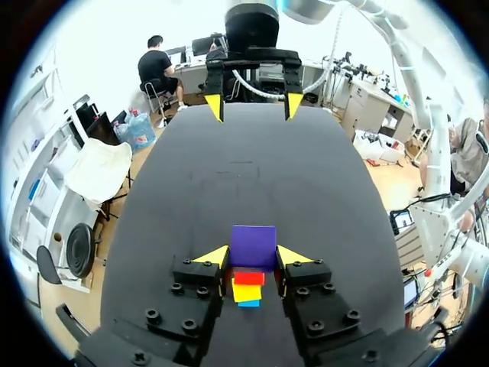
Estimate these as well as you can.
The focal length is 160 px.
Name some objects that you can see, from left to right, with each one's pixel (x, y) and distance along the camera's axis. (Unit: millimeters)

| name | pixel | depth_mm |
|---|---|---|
| clear plastic water bottle | [140, 126] | 1432 |
| office chair | [165, 99] | 2071 |
| yellow block | [215, 102] | 184 |
| yellow block | [242, 293] | 155 |
| red block | [250, 278] | 150 |
| blue block | [250, 303] | 193 |
| yellow block | [287, 256] | 90 |
| yellow block | [294, 99] | 182 |
| white storage box | [367, 150] | 1450 |

